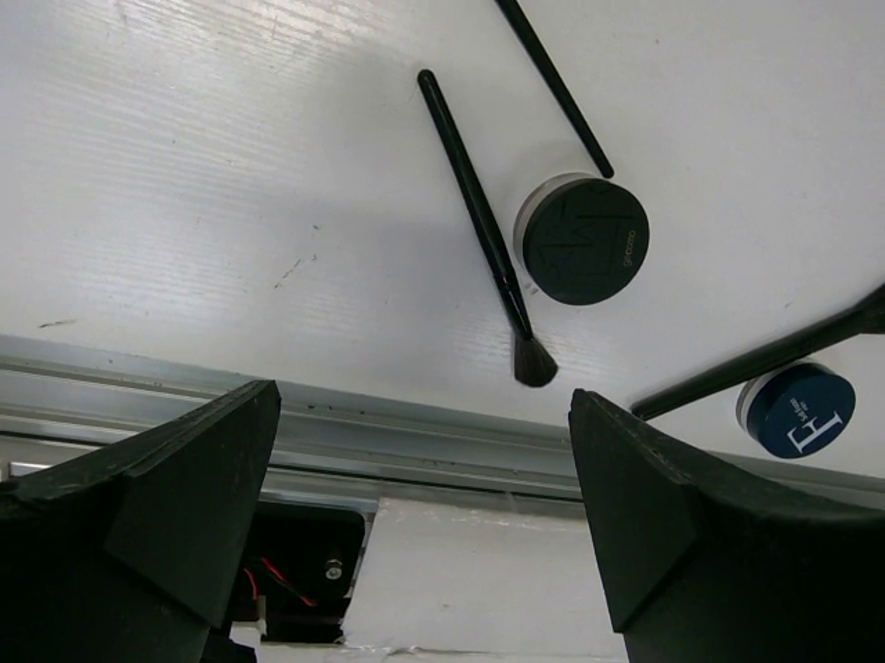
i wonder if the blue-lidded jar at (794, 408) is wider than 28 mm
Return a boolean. true
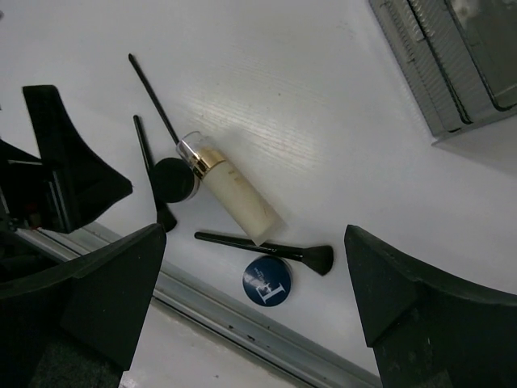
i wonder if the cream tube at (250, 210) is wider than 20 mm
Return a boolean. true
